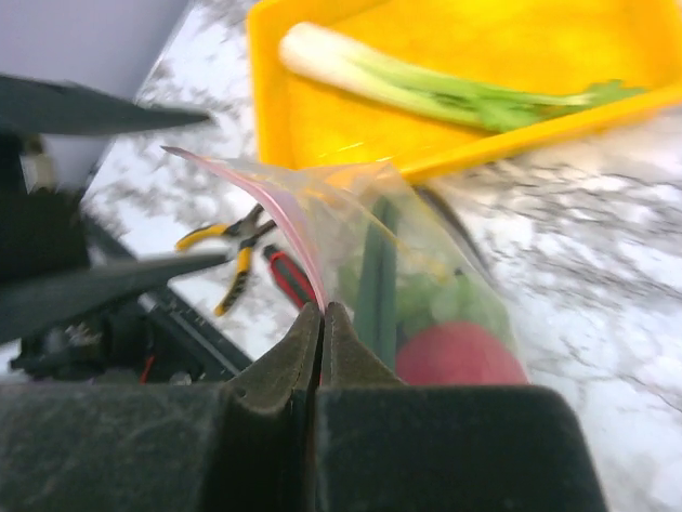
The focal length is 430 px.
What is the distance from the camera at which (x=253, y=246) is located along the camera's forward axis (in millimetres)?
489

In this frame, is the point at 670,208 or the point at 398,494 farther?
the point at 670,208

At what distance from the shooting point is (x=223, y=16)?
1.891ft

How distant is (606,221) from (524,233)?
67 millimetres

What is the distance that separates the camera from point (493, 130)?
0.383m

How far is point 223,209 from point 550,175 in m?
0.362

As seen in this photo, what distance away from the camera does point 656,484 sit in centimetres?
31.9

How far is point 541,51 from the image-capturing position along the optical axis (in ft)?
1.329

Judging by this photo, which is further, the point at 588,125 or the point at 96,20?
the point at 96,20

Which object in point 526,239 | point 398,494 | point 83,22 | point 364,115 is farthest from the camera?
point 83,22

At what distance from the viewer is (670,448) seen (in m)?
0.320

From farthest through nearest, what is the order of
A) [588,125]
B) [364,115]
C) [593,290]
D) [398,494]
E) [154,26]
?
[154,26] > [364,115] > [593,290] > [588,125] > [398,494]

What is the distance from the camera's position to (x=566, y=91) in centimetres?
39.0

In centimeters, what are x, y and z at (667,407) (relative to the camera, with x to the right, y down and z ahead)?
(25.4, 11.8, 32.5)

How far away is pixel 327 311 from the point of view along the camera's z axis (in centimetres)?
13.5

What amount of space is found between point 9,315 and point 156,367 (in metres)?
0.405

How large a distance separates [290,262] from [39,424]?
0.424 meters

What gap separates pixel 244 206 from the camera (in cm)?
50.9

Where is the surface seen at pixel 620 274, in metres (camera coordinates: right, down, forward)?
(0.235, 0.015, 0.351)

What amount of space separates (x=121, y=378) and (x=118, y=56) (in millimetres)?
453

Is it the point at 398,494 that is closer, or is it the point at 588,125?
the point at 398,494

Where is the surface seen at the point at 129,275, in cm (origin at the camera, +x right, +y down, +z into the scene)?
(-8.1, 0.7, 16.2)

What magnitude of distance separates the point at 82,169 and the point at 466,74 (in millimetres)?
576
